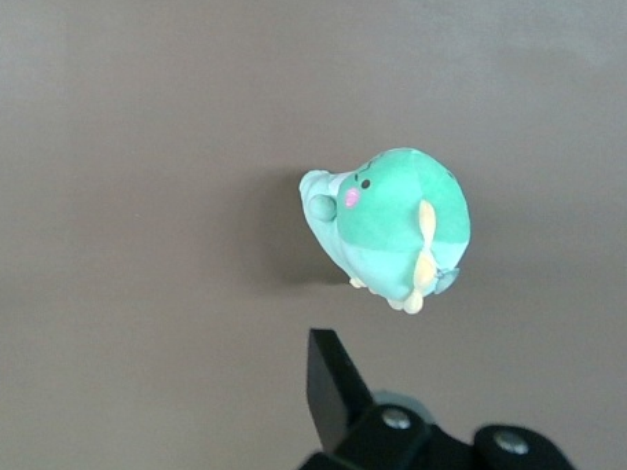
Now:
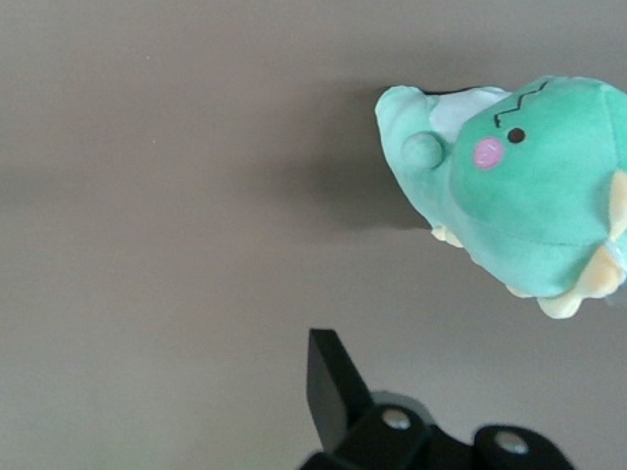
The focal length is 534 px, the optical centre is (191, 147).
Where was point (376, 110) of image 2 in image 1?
[299, 188]
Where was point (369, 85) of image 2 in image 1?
[293, 171]
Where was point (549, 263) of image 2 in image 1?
[394, 266]
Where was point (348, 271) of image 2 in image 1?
[292, 321]
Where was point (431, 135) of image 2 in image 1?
[328, 197]
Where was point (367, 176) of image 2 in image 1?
[299, 240]
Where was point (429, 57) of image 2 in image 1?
[334, 149]
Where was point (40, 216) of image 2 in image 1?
[48, 276]
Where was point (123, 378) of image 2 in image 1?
[108, 425]
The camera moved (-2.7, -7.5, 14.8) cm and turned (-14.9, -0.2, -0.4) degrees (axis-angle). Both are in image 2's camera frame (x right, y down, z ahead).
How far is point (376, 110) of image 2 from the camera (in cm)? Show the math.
In image 1: (299, 188)
Lens distortion: small
With the camera's turn undone = (299, 188) rotated by (14.9, 0.2, 0.4) degrees = (303, 49)
Disparity in x = 303 - 376 = -73 px
Pixels from centre = 303 - 191 = 112 px
Depth = (focal length * move right - pixels from centre * move ahead) / disparity = (534 * (-2.7) - 112 * 14.8) / (-73) = (-1441.8 - 1657.6) / (-73) = -3099.4 / (-73) = 42.5 cm
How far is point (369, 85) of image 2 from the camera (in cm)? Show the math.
In image 1: (293, 171)
Lens distortion: small
With the camera's turn undone = (293, 171) rotated by (14.9, 0.2, 0.4) degrees = (298, 31)
Disparity in x = 298 - 369 = -71 px
Pixels from centre = 298 - 191 = 107 px
Depth = (focal length * move right - pixels from centre * move ahead) / disparity = (534 * (-2.7) - 107 * 14.8) / (-71) = (-1441.8 - 1583.6) / (-71) = -3025.4 / (-71) = 42.6 cm
